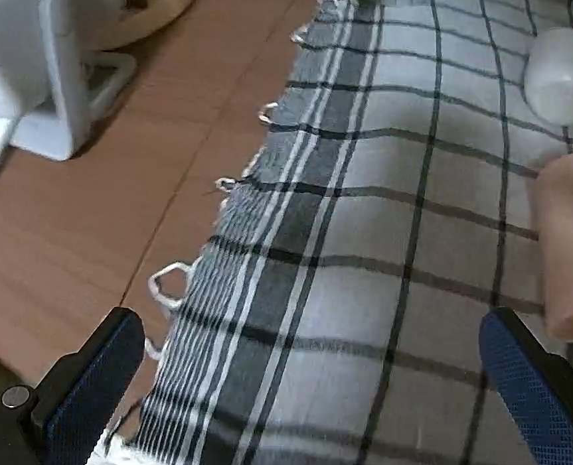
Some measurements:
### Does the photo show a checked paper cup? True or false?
false

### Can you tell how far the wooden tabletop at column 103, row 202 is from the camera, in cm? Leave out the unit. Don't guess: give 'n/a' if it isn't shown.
31.2

